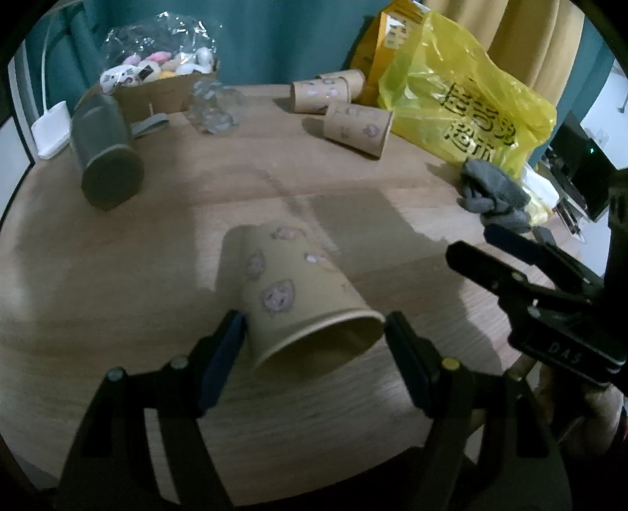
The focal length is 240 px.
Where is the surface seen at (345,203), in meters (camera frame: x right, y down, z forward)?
(0.034, -0.054, 0.244)

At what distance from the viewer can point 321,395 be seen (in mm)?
143

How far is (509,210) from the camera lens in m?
0.255

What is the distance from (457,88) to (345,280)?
41.6 cm

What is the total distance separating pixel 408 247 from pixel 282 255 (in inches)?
5.93

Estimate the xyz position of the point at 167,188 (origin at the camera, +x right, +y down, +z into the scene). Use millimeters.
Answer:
(-151, -69, 210)

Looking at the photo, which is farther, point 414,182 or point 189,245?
point 414,182

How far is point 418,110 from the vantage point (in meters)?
0.325

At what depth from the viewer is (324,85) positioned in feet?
0.993

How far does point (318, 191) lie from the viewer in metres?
0.245

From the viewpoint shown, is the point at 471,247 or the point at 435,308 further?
the point at 435,308

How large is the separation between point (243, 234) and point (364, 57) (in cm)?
44.3

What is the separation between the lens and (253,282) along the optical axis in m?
0.122

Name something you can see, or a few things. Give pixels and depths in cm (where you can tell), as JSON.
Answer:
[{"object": "crumpled clear cup", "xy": [214, 108]}, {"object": "dark cylinder", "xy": [106, 162]}, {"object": "yellow plastic bag", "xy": [463, 98], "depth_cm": 29.2}, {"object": "snack box", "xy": [156, 78], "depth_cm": 23.3}, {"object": "wooden table", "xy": [118, 276], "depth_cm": 15.2}, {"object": "tan paper cup", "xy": [298, 290], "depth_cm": 10.7}]

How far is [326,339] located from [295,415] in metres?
0.059

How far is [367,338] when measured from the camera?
0.413ft

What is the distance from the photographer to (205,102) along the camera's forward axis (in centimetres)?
23.2

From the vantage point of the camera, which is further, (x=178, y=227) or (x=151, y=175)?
(x=151, y=175)
